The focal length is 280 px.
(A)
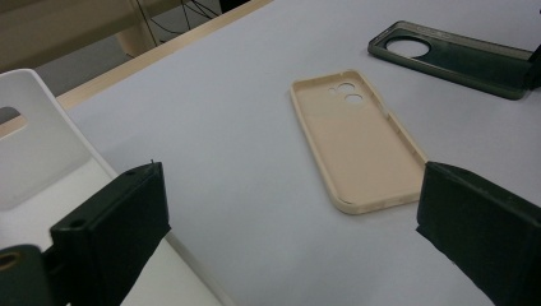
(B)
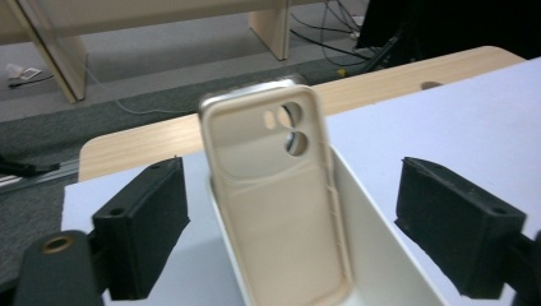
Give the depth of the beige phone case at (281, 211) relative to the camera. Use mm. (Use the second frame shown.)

Roughly 196mm.

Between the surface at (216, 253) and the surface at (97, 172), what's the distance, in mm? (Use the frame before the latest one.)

My estimate is 154mm.

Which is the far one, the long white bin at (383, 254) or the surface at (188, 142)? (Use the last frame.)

The surface at (188, 142), by depth.

